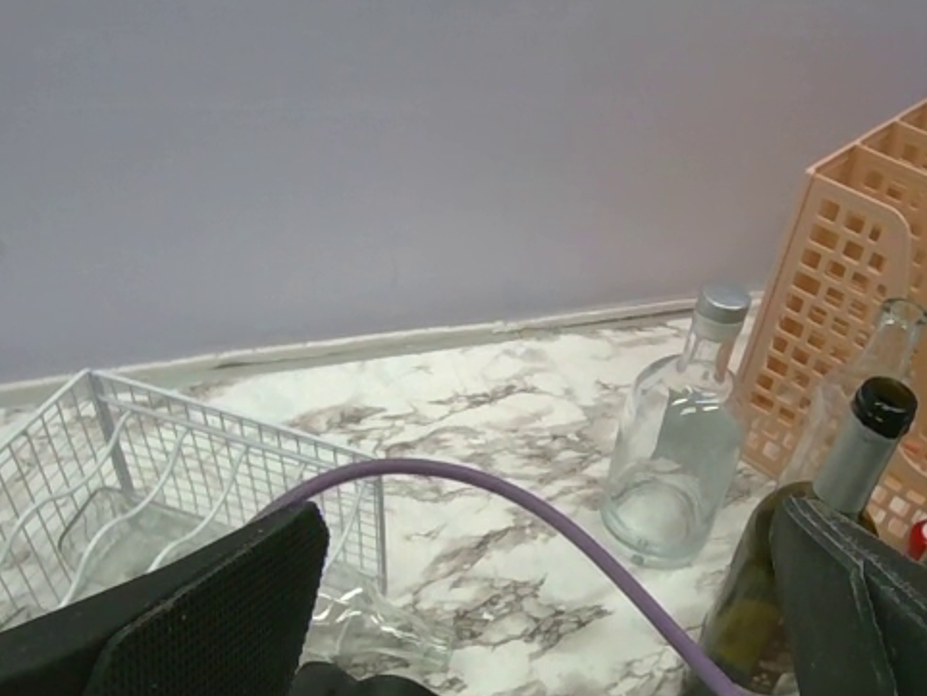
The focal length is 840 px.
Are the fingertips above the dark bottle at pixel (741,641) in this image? yes
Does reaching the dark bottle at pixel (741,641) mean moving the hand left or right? right
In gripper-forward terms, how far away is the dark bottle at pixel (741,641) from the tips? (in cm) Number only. 12.7
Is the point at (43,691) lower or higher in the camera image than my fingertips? lower
